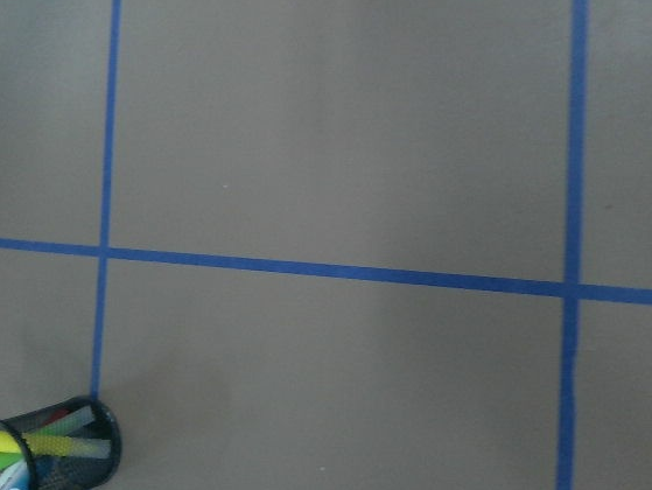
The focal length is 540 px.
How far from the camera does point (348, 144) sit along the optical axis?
1.371 feet

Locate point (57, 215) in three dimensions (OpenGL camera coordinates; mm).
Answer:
(-261, 29, -518)

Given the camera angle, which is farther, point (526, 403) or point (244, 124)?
point (244, 124)

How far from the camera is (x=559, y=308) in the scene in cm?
36.3

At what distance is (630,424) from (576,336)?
0.201 feet

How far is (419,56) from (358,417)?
27.4 cm

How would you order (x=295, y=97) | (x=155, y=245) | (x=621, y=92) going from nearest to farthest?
(x=621, y=92)
(x=295, y=97)
(x=155, y=245)

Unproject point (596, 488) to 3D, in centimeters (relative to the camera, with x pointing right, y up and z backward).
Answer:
(17.3, -15.6, -35.1)

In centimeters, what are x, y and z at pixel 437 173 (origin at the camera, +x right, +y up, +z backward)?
(8.2, 5.3, -39.3)

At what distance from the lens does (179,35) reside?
47.6cm

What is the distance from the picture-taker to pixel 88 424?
476 mm

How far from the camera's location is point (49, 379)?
0.515 m

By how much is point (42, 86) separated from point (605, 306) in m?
0.538

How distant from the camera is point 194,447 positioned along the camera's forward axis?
0.457 m

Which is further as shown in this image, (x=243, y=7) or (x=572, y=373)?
(x=243, y=7)

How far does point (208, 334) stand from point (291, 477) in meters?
0.132

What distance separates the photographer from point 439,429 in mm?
387

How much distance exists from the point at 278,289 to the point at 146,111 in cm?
20.8

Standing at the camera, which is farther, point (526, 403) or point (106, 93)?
point (106, 93)

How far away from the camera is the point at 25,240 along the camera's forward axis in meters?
0.532

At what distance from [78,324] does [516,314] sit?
38.7 centimetres

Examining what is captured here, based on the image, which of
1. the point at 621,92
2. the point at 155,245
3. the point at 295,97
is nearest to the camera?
the point at 621,92

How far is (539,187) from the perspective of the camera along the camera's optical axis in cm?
36.9
